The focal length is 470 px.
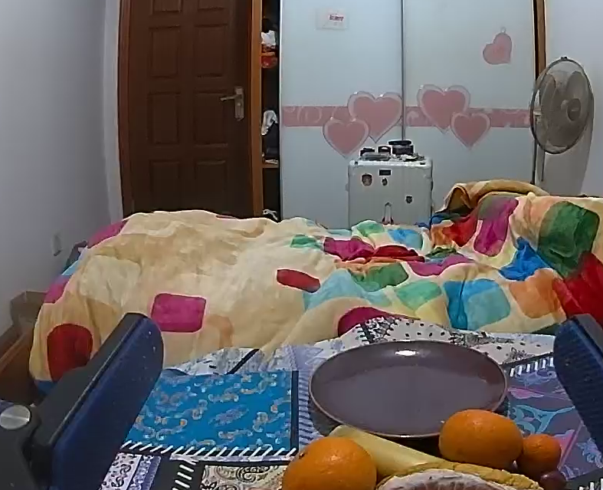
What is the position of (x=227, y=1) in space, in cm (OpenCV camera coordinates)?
(-48.8, -145.3, 257.5)

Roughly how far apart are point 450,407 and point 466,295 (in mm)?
415

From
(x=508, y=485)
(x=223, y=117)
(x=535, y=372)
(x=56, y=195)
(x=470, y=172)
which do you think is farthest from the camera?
(x=223, y=117)

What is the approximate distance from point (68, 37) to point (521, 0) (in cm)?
242.7

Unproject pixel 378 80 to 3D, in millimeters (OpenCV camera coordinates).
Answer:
(372, -800, 2188)

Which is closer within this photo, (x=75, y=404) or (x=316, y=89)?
(x=75, y=404)

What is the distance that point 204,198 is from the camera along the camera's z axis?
286.9 cm

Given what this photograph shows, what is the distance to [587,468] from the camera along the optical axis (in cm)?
29.8

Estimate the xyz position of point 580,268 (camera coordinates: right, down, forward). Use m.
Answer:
(0.521, 0.057, 0.779)

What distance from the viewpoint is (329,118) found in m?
2.229

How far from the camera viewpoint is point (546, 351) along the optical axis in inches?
19.21

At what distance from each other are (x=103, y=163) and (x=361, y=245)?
7.051 ft

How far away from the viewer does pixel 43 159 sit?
6.336 feet

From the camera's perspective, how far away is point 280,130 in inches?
88.17

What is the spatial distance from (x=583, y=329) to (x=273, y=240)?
40.49 inches

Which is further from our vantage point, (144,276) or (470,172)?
(470,172)

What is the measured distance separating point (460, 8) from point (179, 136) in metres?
1.791

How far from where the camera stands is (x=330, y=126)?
7.346 feet

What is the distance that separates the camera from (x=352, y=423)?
1.316 feet

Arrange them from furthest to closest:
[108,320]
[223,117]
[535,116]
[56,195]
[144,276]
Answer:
1. [223,117]
2. [56,195]
3. [535,116]
4. [144,276]
5. [108,320]

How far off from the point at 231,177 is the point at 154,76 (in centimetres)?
79.8

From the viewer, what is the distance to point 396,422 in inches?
15.95

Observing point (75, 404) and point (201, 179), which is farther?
point (201, 179)
